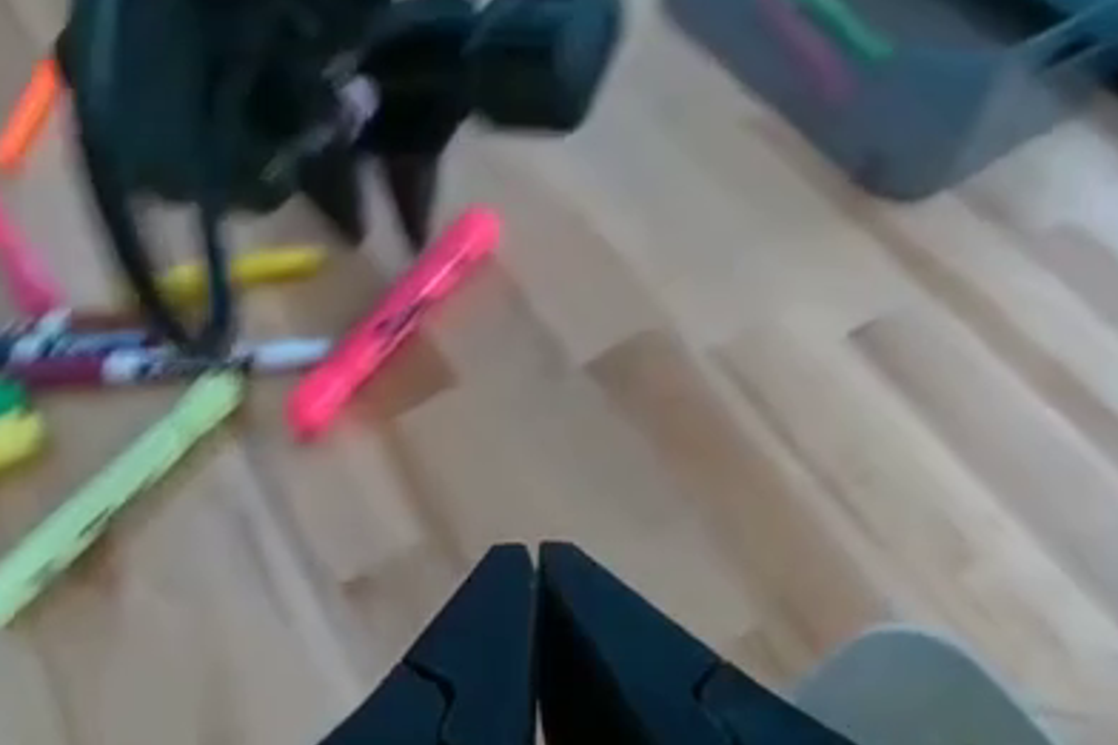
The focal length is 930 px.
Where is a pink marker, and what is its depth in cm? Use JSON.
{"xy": [466, 244], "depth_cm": 37.9}
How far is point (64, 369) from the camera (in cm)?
37.3
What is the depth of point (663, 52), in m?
0.443
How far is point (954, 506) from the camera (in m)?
0.320
